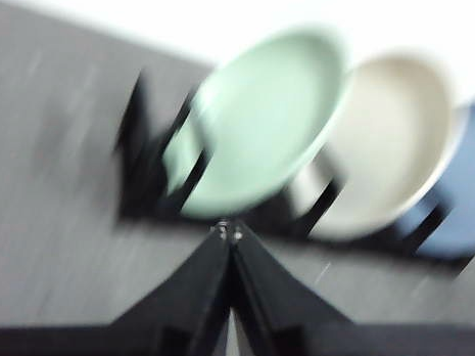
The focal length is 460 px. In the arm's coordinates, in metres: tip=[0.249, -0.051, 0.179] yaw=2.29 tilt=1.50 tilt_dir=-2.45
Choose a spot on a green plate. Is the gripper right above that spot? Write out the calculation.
Green plate: at (265, 106)
Going straight down, the gripper lands: below the image
Offset right in the image ≈ 0.062 m
Offset up in the image ≈ 0.317 m
Image right, in the arm's axes = (cos(yaw), sin(yaw)) = (cos(2.29), sin(2.29)) = (-0.659, 0.752)
Image up, in the arm's axes = (-sin(yaw), cos(yaw)) = (-0.752, -0.659)
Move = offset right × image right + offset up × image up = 0.062 × (-0.659, 0.752) + 0.317 × (-0.752, -0.659) = (-0.279, -0.162) m
New position = tip + move = (0.249, -0.051) + (-0.279, -0.162) = (-0.030, -0.213) m
Length of the move = √((-0.279)² + (-0.162)²) = 0.323 m
Lined up (within 0.02 m)? 0.323 ≥ 0.02, so no
